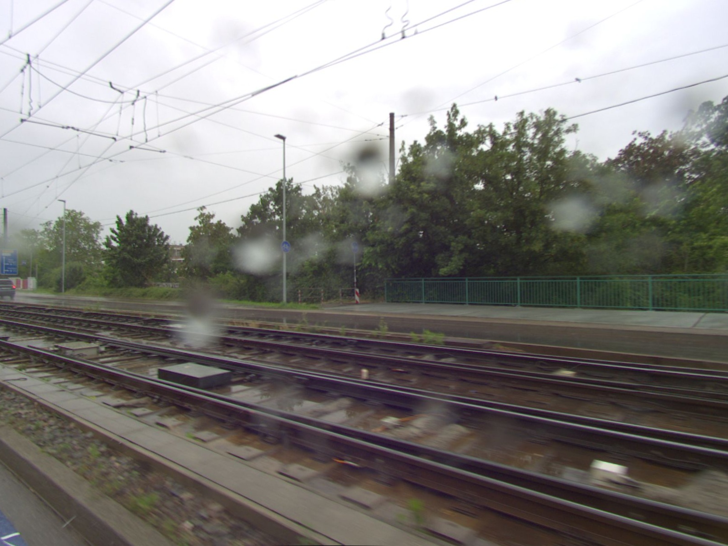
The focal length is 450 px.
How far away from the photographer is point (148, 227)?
115 ft

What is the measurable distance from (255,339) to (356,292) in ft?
44.5

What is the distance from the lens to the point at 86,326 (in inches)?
537

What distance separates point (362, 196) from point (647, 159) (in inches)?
785

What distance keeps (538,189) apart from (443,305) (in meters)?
7.50

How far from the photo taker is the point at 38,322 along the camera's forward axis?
16277 mm

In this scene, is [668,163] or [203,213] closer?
[668,163]

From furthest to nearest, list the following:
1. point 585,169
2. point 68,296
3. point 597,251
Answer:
point 68,296 > point 585,169 > point 597,251

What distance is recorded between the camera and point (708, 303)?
64.9 ft

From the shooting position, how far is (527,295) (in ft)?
74.9

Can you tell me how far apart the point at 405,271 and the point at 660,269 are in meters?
12.8

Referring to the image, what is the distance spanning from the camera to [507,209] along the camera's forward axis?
23349 millimetres

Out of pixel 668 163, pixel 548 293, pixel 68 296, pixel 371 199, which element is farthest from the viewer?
pixel 68 296

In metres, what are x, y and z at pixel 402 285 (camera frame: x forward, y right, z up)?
(24.78, 2.04, -0.66)

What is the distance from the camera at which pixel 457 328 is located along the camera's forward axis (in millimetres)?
13988

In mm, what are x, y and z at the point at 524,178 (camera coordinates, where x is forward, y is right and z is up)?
(20302, 6963, 3993)

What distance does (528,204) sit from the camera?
2021 cm

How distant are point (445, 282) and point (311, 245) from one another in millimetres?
12235

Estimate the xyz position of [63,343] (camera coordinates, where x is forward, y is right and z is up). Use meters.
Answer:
(10.32, -7.13, -1.63)

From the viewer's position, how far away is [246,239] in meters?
34.4

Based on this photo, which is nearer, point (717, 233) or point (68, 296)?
point (717, 233)

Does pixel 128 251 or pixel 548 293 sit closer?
pixel 548 293

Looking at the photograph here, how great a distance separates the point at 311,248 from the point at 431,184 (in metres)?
13.5
